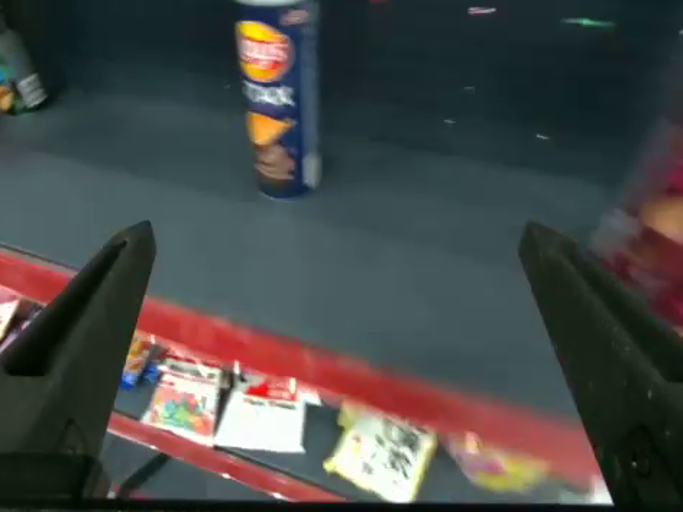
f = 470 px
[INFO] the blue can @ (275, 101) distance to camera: 0.409m
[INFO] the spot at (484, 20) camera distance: 0.475m
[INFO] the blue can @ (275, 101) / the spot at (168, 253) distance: 0.175m
